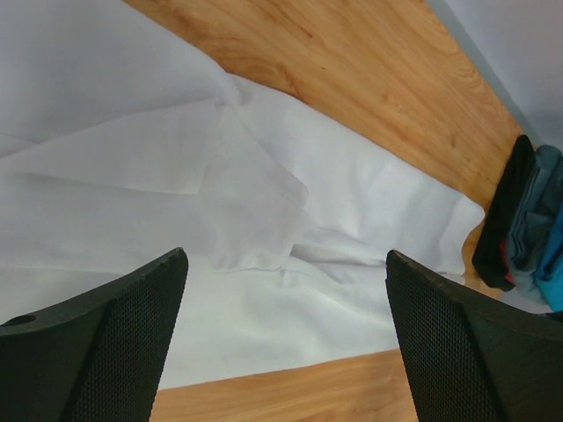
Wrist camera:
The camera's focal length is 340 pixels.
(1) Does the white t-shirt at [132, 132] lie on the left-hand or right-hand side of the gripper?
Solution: Left.
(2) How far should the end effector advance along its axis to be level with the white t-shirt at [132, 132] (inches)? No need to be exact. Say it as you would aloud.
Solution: Three inches.
